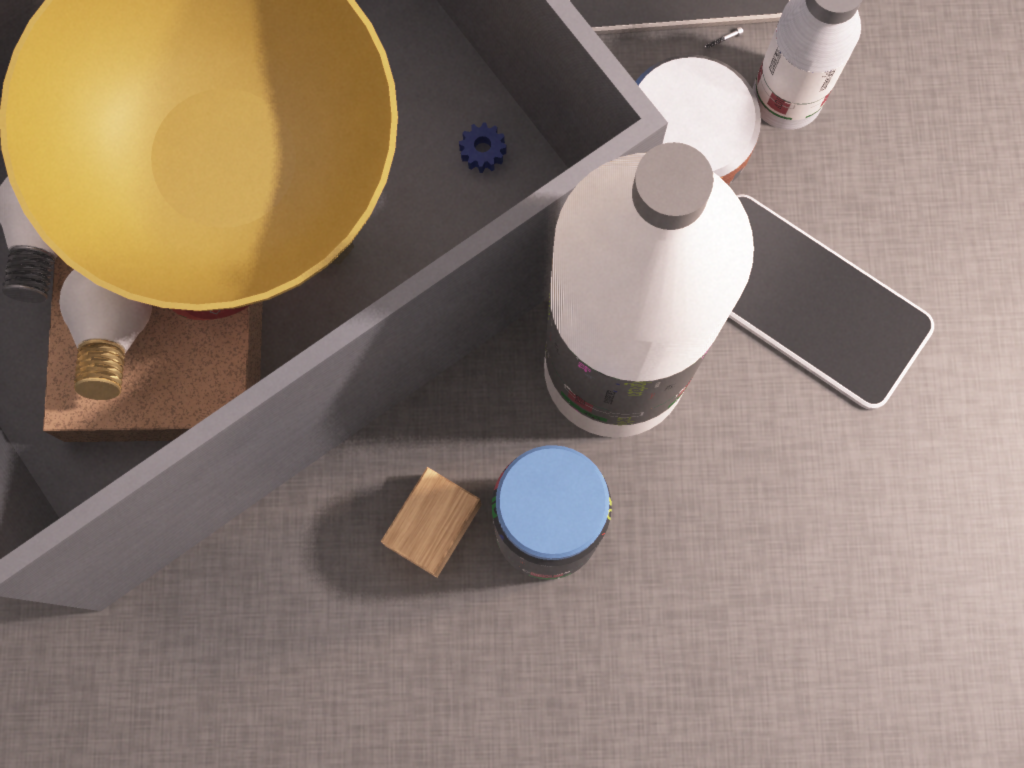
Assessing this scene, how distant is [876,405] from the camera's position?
0.780m

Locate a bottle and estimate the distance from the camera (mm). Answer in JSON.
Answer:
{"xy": [641, 286], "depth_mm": 534}

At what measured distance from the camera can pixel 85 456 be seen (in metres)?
0.781

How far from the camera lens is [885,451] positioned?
0.782m

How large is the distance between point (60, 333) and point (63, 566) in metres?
0.175

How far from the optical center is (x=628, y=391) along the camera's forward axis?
0.657 meters

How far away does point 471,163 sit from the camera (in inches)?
31.93

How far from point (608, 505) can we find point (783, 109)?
0.302 m

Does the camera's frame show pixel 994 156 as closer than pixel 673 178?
No

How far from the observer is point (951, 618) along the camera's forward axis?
760 millimetres

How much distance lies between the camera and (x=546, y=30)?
69.1 cm

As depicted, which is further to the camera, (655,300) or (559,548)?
(559,548)

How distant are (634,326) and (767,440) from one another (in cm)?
26.0

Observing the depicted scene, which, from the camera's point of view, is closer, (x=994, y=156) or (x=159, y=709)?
(x=159, y=709)

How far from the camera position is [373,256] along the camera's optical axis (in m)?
0.808

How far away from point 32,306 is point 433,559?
0.989 ft

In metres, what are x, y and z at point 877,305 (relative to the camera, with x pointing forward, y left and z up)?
(0.794, -0.226, 0.048)

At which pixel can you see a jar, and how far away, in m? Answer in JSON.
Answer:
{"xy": [550, 511], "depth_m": 0.650}

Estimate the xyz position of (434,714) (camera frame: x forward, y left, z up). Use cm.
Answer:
(74.9, 4.5, -19.3)
